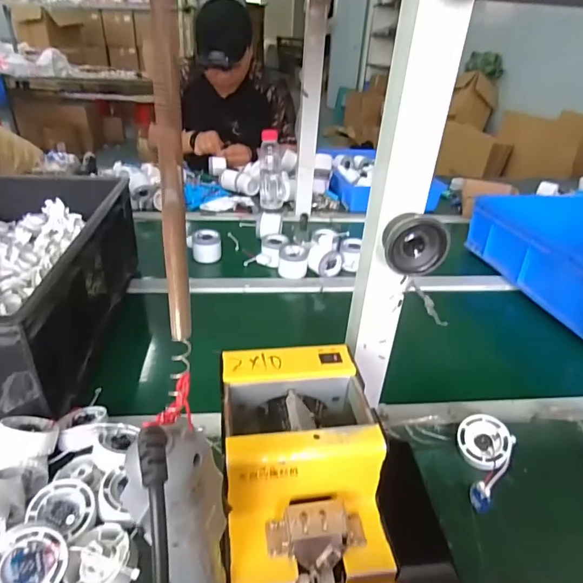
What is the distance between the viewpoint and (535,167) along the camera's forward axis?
91.64 inches

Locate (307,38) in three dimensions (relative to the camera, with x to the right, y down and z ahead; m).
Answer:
(0.035, -0.542, 0.914)

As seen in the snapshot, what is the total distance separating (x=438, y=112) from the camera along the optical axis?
33.7cm

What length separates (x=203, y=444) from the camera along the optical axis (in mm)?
200

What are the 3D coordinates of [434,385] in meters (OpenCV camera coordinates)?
(0.332, 0.219, 0.997)

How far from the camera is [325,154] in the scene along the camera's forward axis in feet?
3.948

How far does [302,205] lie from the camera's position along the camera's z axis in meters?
1.084

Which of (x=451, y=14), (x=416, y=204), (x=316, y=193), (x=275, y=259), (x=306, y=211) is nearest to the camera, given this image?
(x=451, y=14)

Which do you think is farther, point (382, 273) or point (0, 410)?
point (0, 410)

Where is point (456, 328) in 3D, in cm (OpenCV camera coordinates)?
(36.6, 8.2, 95.1)

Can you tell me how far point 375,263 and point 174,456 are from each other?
0.271m

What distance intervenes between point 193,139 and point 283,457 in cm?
131.4

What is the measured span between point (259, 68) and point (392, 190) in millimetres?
1333

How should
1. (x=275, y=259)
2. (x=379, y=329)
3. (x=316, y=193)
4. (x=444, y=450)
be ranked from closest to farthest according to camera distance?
(x=379, y=329) < (x=444, y=450) < (x=275, y=259) < (x=316, y=193)

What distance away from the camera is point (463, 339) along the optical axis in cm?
94.8

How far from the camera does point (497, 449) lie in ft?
1.550

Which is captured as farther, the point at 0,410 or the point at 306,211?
the point at 306,211

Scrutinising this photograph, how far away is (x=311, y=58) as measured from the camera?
92.5 cm

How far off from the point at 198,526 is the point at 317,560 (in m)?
0.145

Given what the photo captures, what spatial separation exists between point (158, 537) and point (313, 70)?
0.972 metres

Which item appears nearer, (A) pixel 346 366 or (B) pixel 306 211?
(A) pixel 346 366

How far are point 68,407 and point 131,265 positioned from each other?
332mm

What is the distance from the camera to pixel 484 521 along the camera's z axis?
1.421 feet
